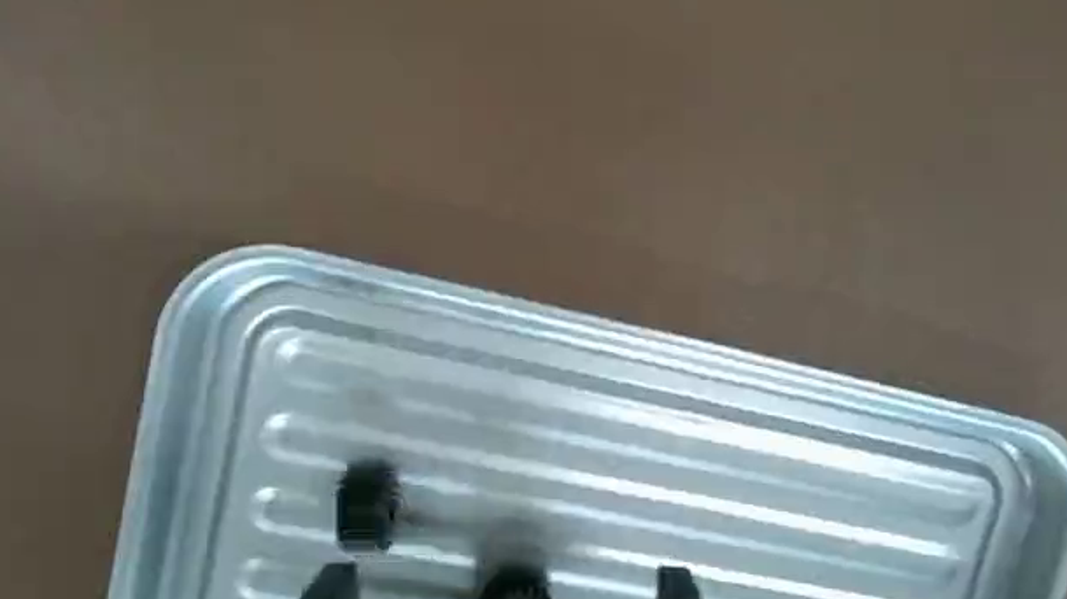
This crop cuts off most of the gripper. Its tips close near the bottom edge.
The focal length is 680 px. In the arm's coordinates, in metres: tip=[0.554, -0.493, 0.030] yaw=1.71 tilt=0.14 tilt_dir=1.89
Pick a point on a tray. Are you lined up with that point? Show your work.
Tray: pixel (808, 466)
Spot straight below the gripper: (502, 541)
Gap right in the picture ≈ 0.087 m
Gap up in the picture ≈ 0.019 m
Picture right, in the arm's axes = (cos(yaw), sin(yaw)) = (cos(1.71), sin(1.71)) = (-0.139, 0.990)
Picture up, in the arm's axes = (-sin(yaw), cos(yaw)) = (-0.990, -0.139)
Move = gap right × picture right + gap up × picture up = 0.087 × (-0.139, 0.990) + 0.019 × (-0.990, -0.139) = (-0.031, 0.083) m
Target = tip + move = (0.554, -0.493) + (-0.031, 0.083) = (0.523, -0.410) m
Distance to move = √((-0.031)² + 0.083²) = 0.089 m
Lined up (within 0.02 m)? 0.089 ≥ 0.02, so no
